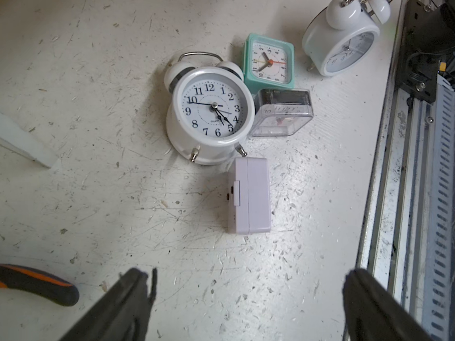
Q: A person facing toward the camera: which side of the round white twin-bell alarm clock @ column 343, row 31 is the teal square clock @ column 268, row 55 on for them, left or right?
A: Right
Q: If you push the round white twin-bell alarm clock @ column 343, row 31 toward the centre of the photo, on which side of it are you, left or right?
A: Right
